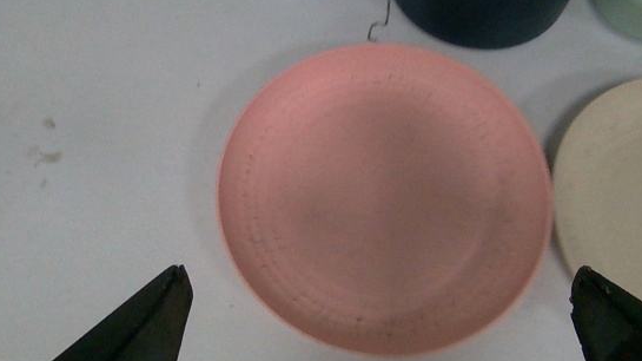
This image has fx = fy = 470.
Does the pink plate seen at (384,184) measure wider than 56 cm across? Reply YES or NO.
NO
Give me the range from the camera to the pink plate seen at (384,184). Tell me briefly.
37.1 cm, roughly.
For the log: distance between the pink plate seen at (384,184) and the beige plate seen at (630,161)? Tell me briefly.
They're about 20.0 cm apart.
